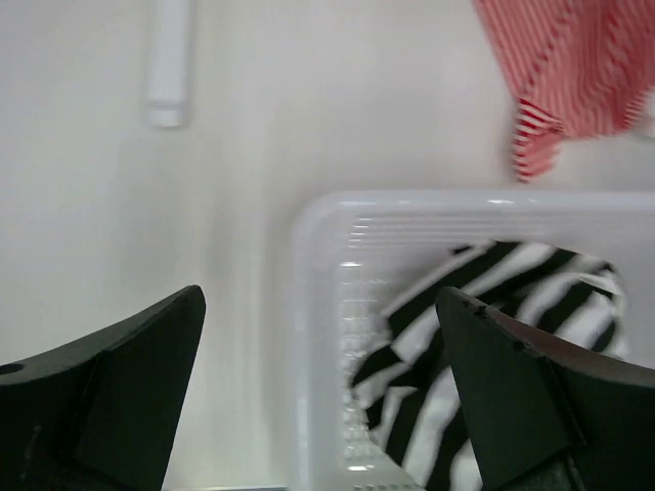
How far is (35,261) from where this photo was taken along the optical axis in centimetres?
33.4

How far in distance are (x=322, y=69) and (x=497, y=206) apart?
0.22 m

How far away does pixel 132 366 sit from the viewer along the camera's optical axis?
0.10 m

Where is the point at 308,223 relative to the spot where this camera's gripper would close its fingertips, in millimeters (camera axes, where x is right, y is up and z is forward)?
(-12, 36, 115)

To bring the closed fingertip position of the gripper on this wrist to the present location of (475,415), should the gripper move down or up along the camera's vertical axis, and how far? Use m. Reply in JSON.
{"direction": "down", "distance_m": 0.030}

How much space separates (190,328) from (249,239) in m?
0.23

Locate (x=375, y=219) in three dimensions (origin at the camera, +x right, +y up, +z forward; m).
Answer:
(0.033, 0.021, 0.284)

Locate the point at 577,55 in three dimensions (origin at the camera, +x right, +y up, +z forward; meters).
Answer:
(0.257, 0.200, 0.407)

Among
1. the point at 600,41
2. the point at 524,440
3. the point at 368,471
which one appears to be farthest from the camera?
the point at 600,41

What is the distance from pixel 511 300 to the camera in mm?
331

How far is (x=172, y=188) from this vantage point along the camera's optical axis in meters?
0.35

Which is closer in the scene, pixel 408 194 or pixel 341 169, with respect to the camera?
pixel 408 194

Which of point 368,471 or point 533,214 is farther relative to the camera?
point 368,471

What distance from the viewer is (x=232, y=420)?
33.8 centimetres

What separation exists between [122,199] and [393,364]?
27.6 centimetres

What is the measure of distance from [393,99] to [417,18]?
9.4 centimetres

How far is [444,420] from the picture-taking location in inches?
11.76

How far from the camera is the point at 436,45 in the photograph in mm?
404

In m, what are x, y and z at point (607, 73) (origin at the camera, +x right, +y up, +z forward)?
(0.286, 0.181, 0.406)

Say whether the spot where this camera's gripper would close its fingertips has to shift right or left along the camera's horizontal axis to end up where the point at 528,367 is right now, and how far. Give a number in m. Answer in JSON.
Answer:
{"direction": "right", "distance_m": 0.046}

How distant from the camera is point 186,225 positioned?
353mm

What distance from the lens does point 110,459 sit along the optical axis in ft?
0.28

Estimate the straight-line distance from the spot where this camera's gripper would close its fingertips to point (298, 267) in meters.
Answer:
0.11

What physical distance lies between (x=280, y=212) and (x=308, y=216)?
104 mm

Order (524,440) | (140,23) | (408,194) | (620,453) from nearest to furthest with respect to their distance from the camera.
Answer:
(620,453)
(524,440)
(408,194)
(140,23)

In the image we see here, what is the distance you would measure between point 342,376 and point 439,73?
31.2 cm

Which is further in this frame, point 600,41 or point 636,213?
point 600,41
